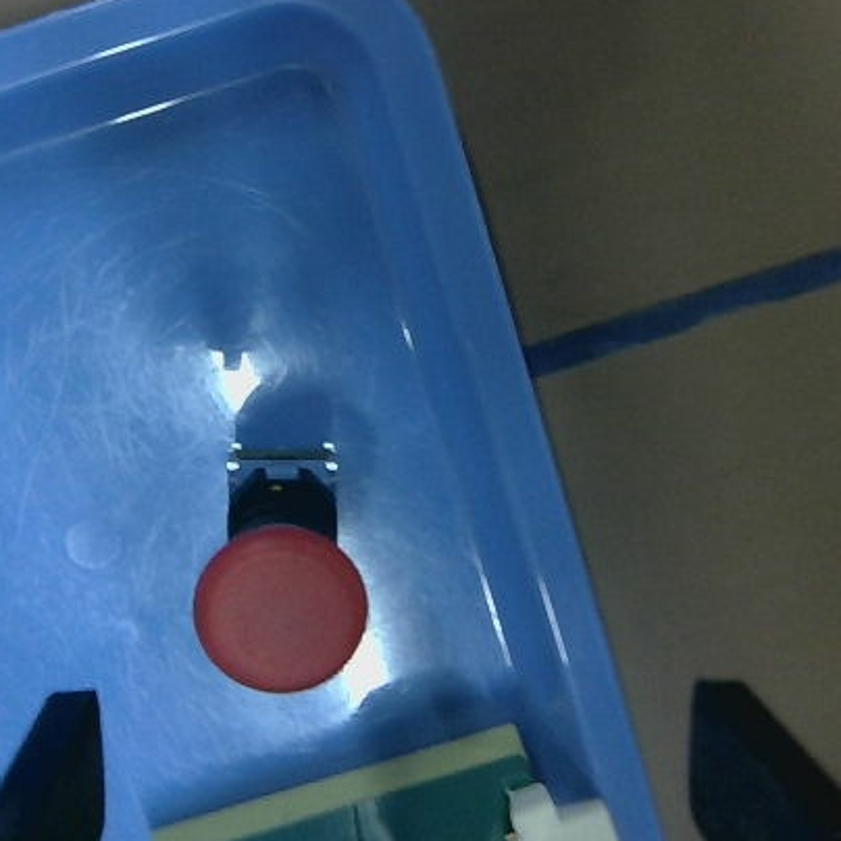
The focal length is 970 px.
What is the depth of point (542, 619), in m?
0.265
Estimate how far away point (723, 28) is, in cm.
26.1
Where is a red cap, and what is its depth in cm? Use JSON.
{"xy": [282, 602], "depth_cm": 21.0}
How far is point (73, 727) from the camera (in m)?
0.133
